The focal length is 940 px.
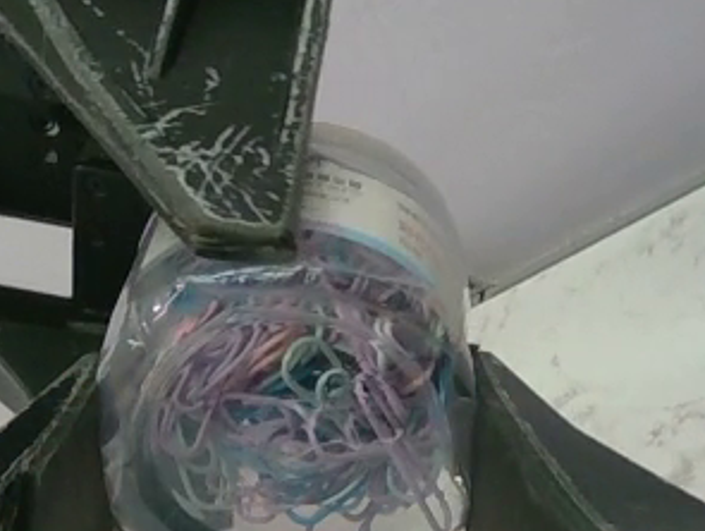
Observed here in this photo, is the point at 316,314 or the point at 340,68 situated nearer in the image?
the point at 316,314

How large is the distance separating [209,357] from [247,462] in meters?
0.02

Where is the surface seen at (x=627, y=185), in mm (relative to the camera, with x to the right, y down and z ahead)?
(251, -74, 872)

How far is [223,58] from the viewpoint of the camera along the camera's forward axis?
0.471 ft

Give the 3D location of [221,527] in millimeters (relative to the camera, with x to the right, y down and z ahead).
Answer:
(-18, 36, 129)

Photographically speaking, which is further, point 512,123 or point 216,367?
point 512,123

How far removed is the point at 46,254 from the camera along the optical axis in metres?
0.77

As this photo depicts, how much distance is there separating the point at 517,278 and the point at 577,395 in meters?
0.22

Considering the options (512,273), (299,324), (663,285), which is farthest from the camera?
(512,273)

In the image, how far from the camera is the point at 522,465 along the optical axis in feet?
0.35

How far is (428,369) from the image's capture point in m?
0.12

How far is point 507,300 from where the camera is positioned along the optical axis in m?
0.91

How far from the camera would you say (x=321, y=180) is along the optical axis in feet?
0.45

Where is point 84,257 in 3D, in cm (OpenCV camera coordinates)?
(-6.6, -0.2, 22.8)

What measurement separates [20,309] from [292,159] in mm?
125

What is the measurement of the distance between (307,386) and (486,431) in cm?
2.5

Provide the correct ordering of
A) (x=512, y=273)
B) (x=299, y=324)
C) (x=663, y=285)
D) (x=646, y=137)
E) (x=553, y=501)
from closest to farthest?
(x=553, y=501)
(x=299, y=324)
(x=663, y=285)
(x=646, y=137)
(x=512, y=273)

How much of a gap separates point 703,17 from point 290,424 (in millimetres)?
692

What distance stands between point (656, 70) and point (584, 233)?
0.20m

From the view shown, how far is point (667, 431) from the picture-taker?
648 mm

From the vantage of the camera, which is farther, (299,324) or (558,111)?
(558,111)

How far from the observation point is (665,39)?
2.445 feet

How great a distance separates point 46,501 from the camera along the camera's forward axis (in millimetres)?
95
